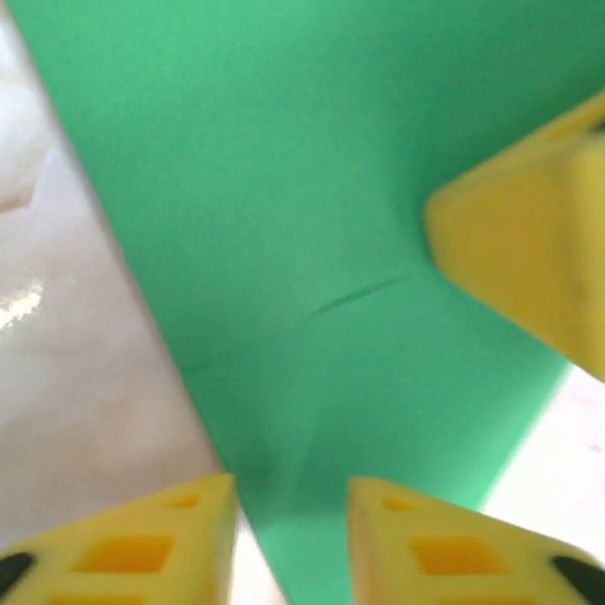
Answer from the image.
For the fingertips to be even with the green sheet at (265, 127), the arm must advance 3.3 centimetres.
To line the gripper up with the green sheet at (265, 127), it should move 0.5 centimetres to the left and 5.9 centimetres up.
